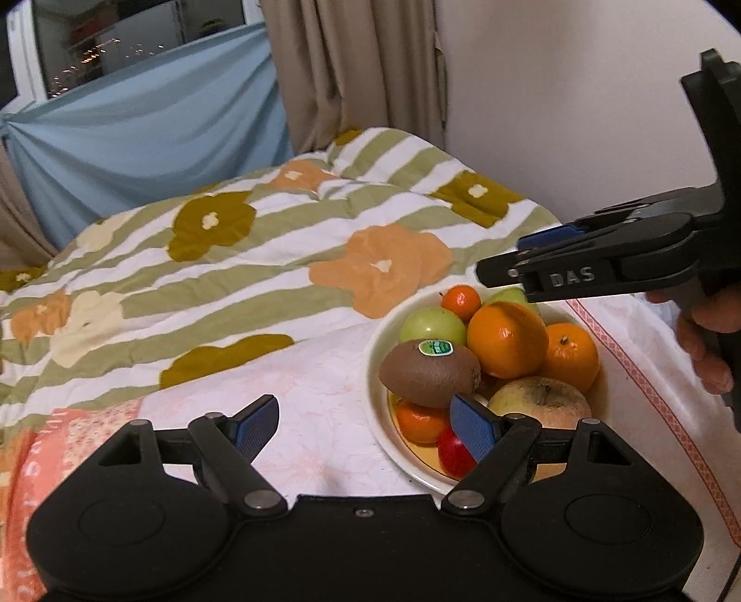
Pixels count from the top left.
Would a robot that picked up the orange floral cloth near (387, 262) and carried it to the bowl near (554, 310) need to move it farther from the camera or closer to the camera? Closer
Judging by the image, which way, down or up, should the red tomato near (456, 460) go to reach the bowl near (554, 310)? Up
With the orange floral cloth near (387, 262) as the destination, does the kiwi travel closer to the camera or farther from the camera? Farther
Is the bowl near (554, 310) found to the left or right of the orange floral cloth near (387, 262) in this wrist-cam image? Right
Seen in the photo, is the kiwi positioned left or right of the bowl near (554, 310)? Left
what move in the camera's directions, left/right, up/down and forward/back, gets the red tomato near (456, 460) to where the kiwi near (428, 371) is? Report lengths in metres. 0.019 m to the left, 0.058 m up, 0.005 m forward
